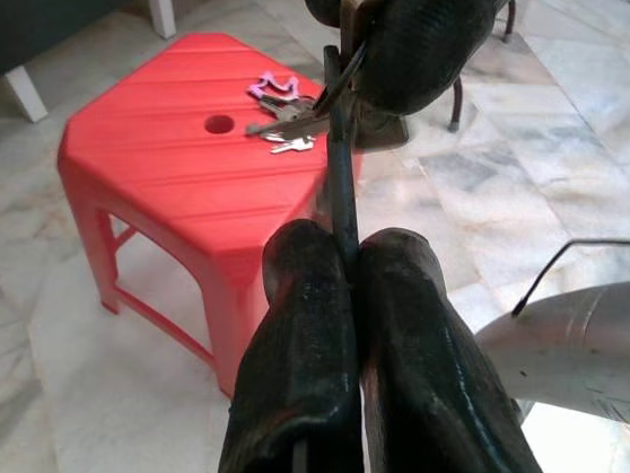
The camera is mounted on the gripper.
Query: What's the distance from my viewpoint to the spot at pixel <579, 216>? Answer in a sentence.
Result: Relative to the camera, the spot at pixel <579, 216> sits at a depth of 1076 mm.
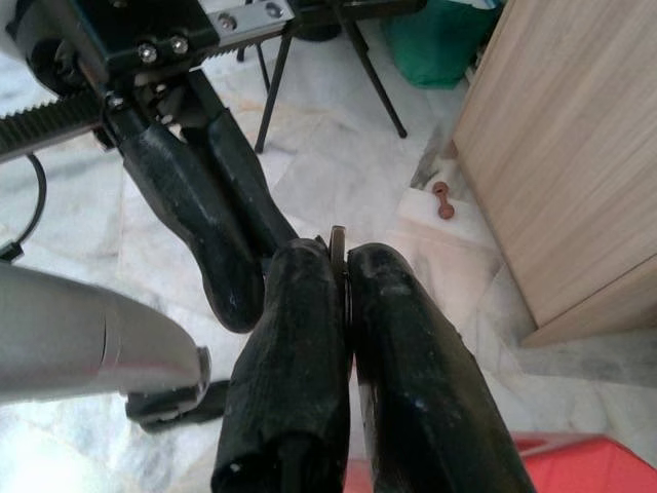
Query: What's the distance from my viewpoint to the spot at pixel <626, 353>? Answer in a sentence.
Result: Relative to the camera, the spot at pixel <626, 353> sits at a depth of 916 mm.
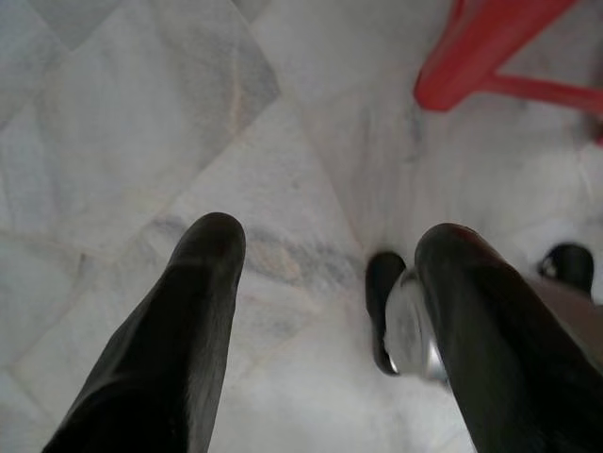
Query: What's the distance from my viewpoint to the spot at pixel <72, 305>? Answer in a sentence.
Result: Relative to the camera, the spot at pixel <72, 305> sits at a depth of 704 mm.
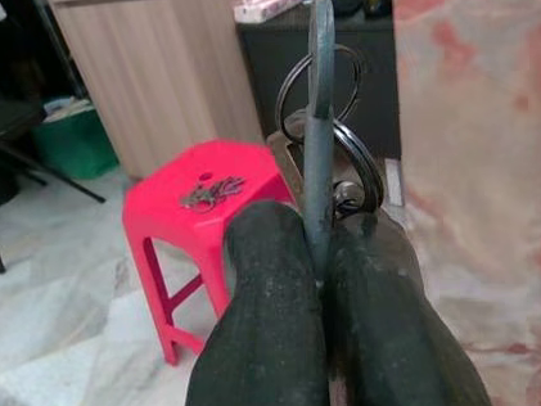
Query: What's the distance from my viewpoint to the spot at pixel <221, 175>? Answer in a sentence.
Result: Relative to the camera, the spot at pixel <221, 175> sits at a depth of 965 mm.
